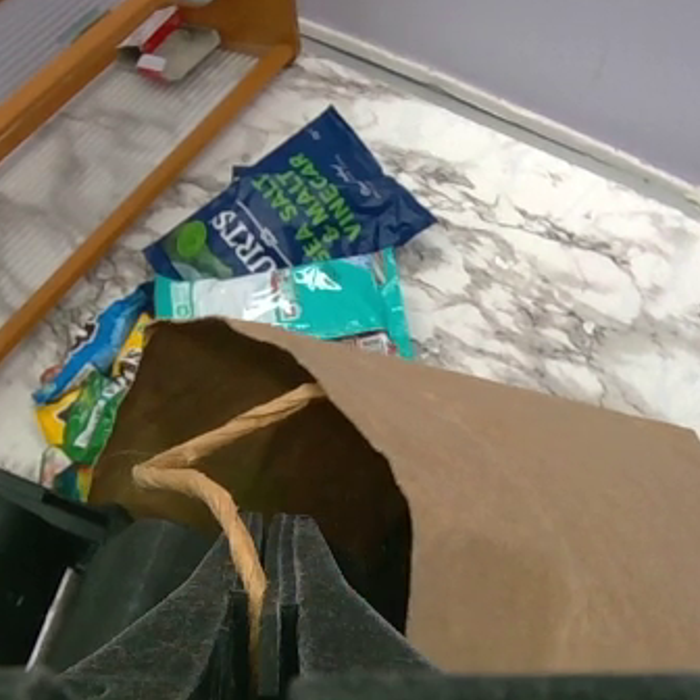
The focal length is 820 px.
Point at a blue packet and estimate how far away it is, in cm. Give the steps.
Location: (98, 344)
Edge pixels: (48, 402), (150, 284)
Size in the image = √((150 - 48)² + (402 - 284)²) = 156 px
Real size ≈ 10.9 cm
Distance = focal length · real size / size in the image = 820 · 10.9 / 156 = 57.3 cm
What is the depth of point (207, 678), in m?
0.076
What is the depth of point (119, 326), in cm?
57.4
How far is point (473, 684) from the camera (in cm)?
3.4
